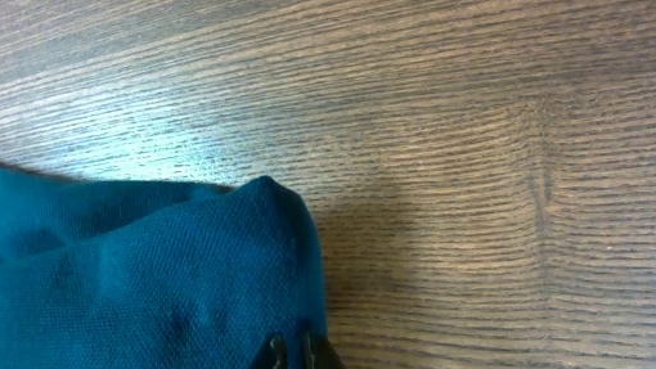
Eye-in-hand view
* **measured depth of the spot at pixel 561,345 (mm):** 118
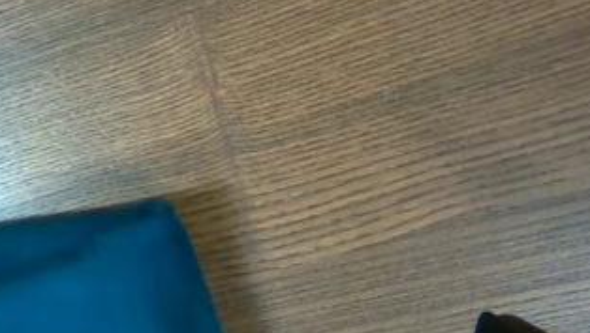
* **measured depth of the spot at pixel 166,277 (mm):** 228
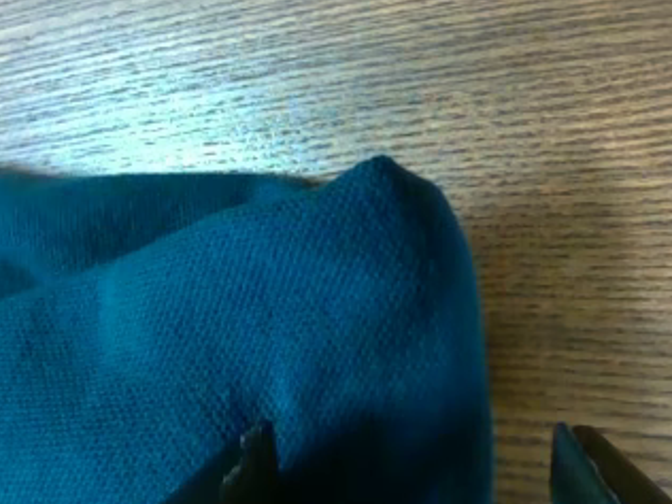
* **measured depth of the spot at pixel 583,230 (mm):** 126
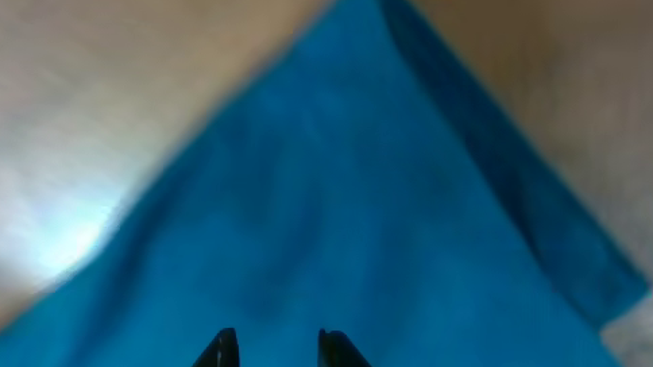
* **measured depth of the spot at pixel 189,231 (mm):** 187
